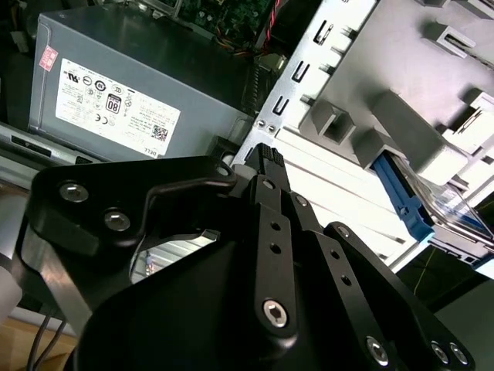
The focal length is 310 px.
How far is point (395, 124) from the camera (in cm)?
29.6
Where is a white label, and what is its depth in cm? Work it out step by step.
Position in the image: (98, 104)
Edge pixels: (59, 87), (171, 134)
Size in pixels = √((171 − 59)² + (134 − 87)²) = 121 px
Physical size ≈ 7.7 cm
Distance from the camera = focal length × physical size ÷ size in pixels = 310 × 7.7 ÷ 121 = 19.7 cm
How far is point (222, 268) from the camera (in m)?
0.080
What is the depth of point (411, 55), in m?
0.315
